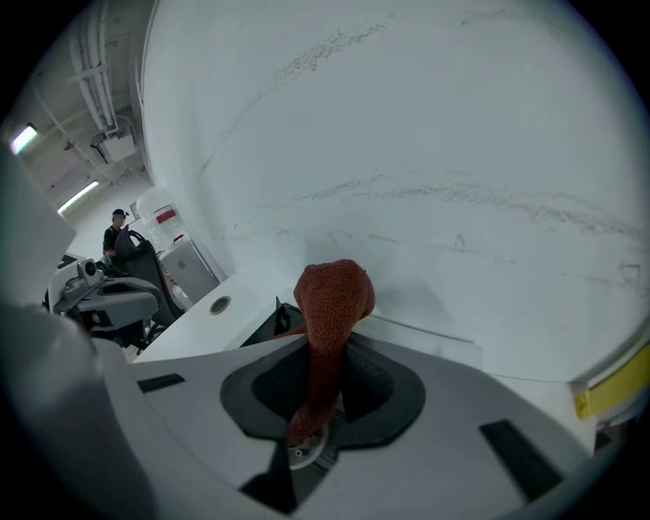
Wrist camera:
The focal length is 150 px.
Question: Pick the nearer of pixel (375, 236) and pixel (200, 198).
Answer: pixel (375, 236)

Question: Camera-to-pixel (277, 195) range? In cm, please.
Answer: 15.2

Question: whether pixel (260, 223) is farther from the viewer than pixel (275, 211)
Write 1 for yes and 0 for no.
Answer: 1

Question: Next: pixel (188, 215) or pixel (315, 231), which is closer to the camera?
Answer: pixel (315, 231)

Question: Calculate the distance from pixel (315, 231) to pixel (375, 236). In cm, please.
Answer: 6.1

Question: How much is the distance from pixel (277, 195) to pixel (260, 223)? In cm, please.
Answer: 7.0

